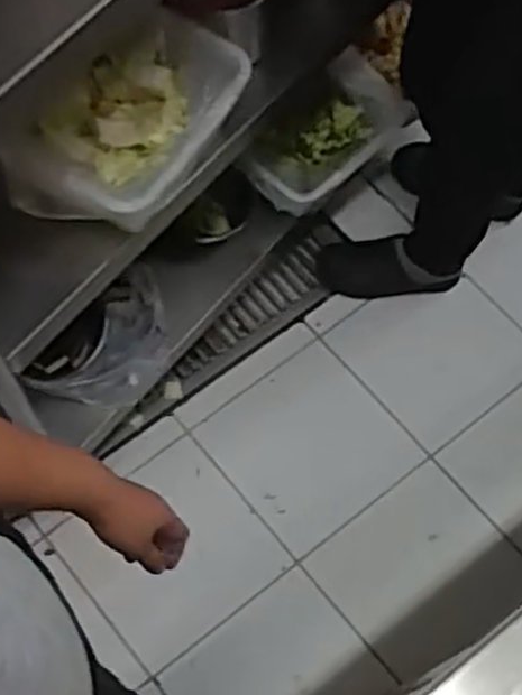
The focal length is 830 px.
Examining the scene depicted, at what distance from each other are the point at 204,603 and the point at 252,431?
330 millimetres

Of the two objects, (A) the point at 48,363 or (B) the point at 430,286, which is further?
(B) the point at 430,286

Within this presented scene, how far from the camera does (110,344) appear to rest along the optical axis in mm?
1313

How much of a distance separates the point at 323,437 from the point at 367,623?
0.349 metres

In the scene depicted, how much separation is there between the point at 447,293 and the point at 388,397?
240 mm

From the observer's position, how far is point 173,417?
4.924 ft

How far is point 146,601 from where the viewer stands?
132.8 cm

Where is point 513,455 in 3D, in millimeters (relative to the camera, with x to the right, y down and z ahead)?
(453, 200, 1477)

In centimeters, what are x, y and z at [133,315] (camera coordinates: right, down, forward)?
(-20.9, -4.4, 138.0)

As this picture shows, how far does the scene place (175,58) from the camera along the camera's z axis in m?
1.095

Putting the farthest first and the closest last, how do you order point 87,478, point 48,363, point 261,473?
point 261,473 > point 48,363 > point 87,478

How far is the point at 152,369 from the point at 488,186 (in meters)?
0.824

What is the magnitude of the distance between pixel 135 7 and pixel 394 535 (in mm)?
942

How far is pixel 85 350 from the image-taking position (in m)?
1.310

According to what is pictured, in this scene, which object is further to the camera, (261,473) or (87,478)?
(261,473)

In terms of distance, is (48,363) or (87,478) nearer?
(87,478)

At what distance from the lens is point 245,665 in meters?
1.278

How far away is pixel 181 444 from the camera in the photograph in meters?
1.469

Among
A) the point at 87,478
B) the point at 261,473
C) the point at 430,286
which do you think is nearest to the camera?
the point at 87,478

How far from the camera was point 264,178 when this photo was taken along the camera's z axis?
58.79 inches

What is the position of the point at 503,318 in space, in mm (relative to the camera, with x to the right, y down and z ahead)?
(457, -44, 1594)

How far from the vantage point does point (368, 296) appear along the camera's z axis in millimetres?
1628

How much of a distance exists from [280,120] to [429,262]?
1.226 feet
